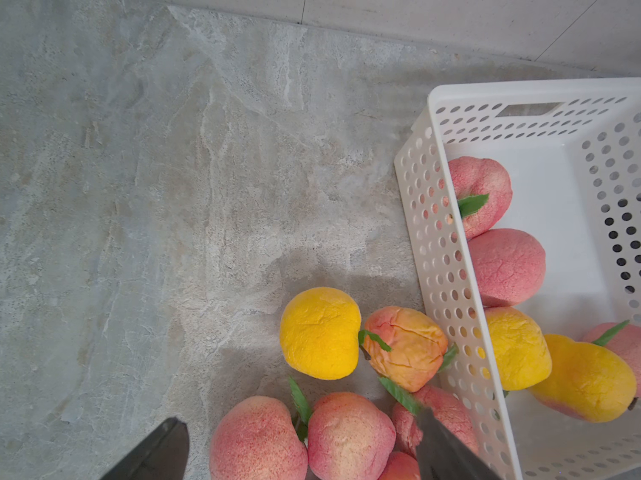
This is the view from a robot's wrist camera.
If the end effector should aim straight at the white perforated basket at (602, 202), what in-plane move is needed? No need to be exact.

Right by 0.33 metres, then up by 0.00 metres

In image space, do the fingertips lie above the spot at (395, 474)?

Yes

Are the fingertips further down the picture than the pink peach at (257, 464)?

No

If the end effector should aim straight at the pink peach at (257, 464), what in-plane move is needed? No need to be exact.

Left by 0.03 metres, then down by 0.11 metres

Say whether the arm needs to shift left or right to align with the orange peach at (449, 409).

Right

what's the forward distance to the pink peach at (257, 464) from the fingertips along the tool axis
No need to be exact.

~0.05 metres

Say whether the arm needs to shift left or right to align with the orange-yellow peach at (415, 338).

Right

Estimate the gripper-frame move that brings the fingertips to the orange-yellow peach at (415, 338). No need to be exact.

Right by 0.09 metres, then down by 0.07 metres, then forward by 0.12 metres

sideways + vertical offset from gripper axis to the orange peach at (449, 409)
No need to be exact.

Right by 0.12 metres, then down by 0.11 metres

